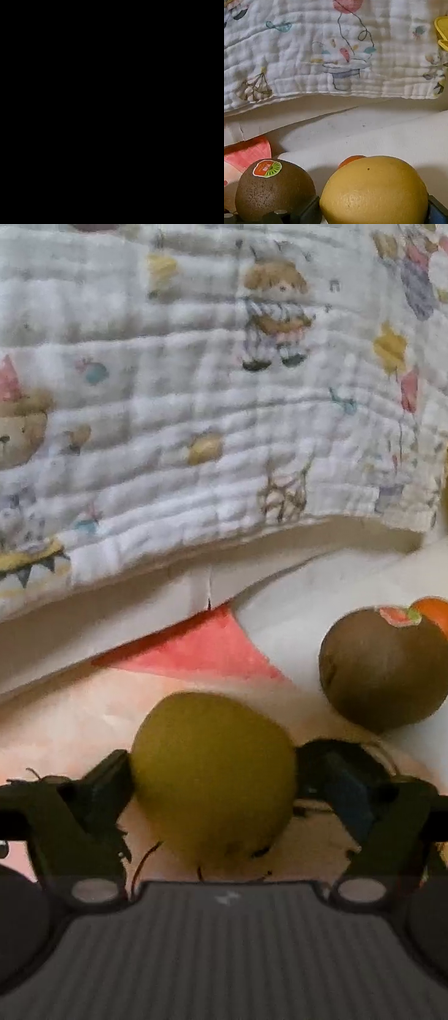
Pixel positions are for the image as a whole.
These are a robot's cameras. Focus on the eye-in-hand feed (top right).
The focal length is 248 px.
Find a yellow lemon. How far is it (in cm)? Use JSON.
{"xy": [374, 200], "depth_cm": 11.4}
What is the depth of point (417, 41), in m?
0.189
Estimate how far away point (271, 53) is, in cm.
17.8
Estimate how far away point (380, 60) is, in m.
0.191
